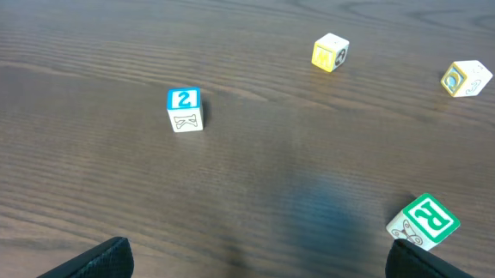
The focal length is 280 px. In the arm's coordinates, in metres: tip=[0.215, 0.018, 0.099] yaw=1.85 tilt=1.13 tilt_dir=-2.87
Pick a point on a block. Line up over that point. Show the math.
Block: pixel (424, 223)
Spot straight below the gripper: below the picture
Gap right in the picture ≈ 0.118 m
Gap up in the picture ≈ 0.049 m
Picture right, in the arm's axes = (cos(yaw), sin(yaw)) = (cos(1.85), sin(1.85)) = (-0.276, 0.961)
Picture up, in the arm's axes = (-sin(yaw), cos(yaw)) = (-0.961, -0.276)
Move = gap right · picture right + gap up · picture up = 0.118 · (-0.276, 0.961) + 0.049 · (-0.961, -0.276) = (-0.080, 0.100) m
New position = tip + move = (0.215, 0.018) + (-0.080, 0.100) = (0.135, 0.118) m
Distance to move = √((-0.080)² + 0.100²) = 0.128 m
Lined up to begin with (within 0.02 m)? 0.128 ≥ 0.02, so no
